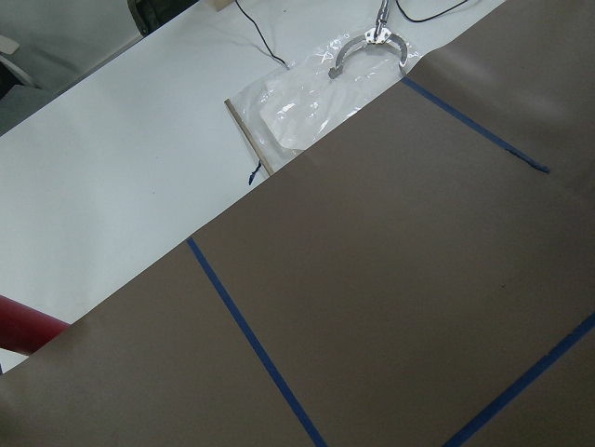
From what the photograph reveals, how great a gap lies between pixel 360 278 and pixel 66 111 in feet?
2.84

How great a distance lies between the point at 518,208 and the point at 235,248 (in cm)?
35.9

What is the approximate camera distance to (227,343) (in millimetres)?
526

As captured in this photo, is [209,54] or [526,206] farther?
[209,54]

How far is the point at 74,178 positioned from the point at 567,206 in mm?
877

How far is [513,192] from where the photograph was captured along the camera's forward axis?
524 mm

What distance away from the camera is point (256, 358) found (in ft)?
1.67

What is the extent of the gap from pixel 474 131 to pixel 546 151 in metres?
0.09

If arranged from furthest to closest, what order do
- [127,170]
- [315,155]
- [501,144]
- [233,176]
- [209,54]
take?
[209,54] > [127,170] > [233,176] > [315,155] > [501,144]

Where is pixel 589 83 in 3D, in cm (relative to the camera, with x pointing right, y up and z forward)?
(38.8, 19.0, 57.1)

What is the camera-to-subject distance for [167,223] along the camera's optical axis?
77.8 cm

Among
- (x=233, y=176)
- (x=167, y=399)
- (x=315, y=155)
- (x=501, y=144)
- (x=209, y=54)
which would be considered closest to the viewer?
(x=167, y=399)

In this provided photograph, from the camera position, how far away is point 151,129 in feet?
2.99

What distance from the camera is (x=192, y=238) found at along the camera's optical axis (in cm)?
61.5

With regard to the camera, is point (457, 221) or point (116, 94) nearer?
point (457, 221)

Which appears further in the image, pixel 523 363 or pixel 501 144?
pixel 501 144

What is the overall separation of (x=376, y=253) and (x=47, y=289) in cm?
60.3

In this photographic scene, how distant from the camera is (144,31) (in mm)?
1269

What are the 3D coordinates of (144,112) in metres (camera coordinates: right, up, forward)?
(-0.335, 0.249, 0.945)

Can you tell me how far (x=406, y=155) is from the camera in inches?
23.26

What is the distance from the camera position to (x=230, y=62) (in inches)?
37.51

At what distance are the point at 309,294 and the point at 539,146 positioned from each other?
34.5 centimetres

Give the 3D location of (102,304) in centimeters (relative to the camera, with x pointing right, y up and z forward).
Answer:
(-27.0, -10.8, 59.8)
